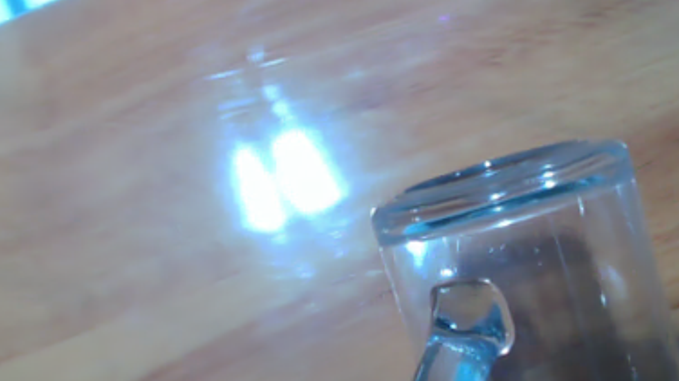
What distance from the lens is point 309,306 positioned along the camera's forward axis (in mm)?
402

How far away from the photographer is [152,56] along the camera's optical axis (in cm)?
41.7

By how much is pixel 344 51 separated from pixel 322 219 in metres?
0.083

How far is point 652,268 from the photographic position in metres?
0.371

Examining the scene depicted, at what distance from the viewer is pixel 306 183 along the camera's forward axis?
0.406 m

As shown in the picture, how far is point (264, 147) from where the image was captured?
1.343ft

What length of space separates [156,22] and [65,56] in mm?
51

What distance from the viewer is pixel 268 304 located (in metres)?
0.403

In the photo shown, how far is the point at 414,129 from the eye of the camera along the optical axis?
1.327 feet

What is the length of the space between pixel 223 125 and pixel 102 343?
12.8 cm

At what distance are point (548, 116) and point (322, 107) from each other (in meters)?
0.108

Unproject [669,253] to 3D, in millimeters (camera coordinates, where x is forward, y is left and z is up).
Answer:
(391, -152, -30)

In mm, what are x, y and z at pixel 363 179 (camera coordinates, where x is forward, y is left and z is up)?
(404, -12, 5)

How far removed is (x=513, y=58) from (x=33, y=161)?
0.810ft

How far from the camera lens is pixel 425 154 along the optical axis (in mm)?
403

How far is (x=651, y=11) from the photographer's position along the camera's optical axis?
1.315 feet

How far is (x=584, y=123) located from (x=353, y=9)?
12.3 cm

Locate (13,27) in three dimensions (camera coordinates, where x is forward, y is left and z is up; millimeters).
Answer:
(423, 170, 85)
